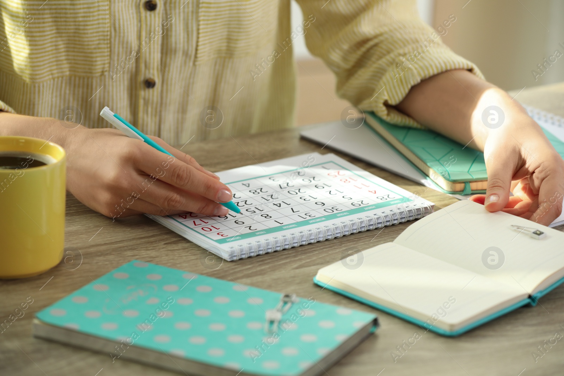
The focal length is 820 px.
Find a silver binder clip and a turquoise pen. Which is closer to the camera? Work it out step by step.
Silver binder clip: pixel (279, 312), depth ≈ 49.5 cm
Turquoise pen: pixel (145, 139), depth ≈ 62.7 cm
Comparison: 49.5 < 62.7
Closer: silver binder clip
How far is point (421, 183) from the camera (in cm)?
71.3
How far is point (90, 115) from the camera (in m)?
0.84
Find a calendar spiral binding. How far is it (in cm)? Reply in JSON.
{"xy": [329, 230], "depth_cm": 60.4}
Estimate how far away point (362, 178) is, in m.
0.70
